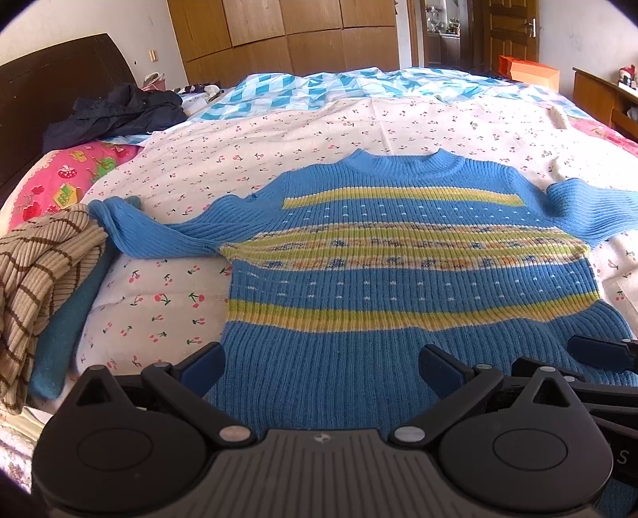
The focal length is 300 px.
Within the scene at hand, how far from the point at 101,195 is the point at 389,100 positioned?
62.2 cm

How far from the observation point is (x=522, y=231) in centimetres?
24.3

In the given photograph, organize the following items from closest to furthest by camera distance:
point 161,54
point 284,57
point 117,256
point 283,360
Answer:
point 283,360
point 117,256
point 161,54
point 284,57

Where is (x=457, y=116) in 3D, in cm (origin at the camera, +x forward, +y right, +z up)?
(44.0, 24.6, 28.8)

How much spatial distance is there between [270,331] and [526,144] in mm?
466

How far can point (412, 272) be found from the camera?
0.226m

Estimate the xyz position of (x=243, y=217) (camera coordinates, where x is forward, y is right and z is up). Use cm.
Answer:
(30.2, -8.2, 6.2)

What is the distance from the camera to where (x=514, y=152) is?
369 millimetres

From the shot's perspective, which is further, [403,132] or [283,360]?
[403,132]

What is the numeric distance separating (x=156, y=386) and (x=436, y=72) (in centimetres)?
131.0

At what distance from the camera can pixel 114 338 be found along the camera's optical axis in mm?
202

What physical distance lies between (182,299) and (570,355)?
0.314 meters

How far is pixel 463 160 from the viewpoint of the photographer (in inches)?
12.97

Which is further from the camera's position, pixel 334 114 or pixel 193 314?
pixel 334 114

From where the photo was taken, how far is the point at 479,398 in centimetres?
6.8

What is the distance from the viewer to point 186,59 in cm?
170.1

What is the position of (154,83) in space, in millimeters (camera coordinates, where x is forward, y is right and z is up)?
(1120, -867, 1002)

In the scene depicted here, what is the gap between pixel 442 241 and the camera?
0.807 feet

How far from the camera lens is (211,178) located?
0.409 meters

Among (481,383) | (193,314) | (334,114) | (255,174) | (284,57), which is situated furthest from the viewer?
(284,57)

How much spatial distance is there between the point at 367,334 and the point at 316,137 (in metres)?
0.383

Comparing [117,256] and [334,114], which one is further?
[334,114]

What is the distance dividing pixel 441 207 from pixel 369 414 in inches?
8.58
